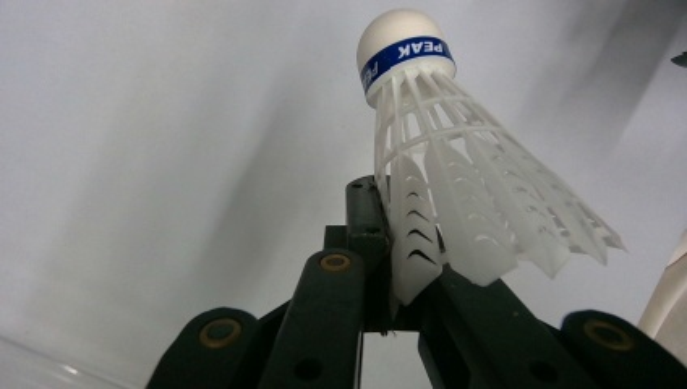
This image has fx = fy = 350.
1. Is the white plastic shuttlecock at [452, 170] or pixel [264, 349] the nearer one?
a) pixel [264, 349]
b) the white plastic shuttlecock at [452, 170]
a
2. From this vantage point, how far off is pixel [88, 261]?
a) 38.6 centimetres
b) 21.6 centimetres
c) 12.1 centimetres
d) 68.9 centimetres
b
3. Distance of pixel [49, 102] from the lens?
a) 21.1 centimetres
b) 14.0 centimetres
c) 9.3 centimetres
a
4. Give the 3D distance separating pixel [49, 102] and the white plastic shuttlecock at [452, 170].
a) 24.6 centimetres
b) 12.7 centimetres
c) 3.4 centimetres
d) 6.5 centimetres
a
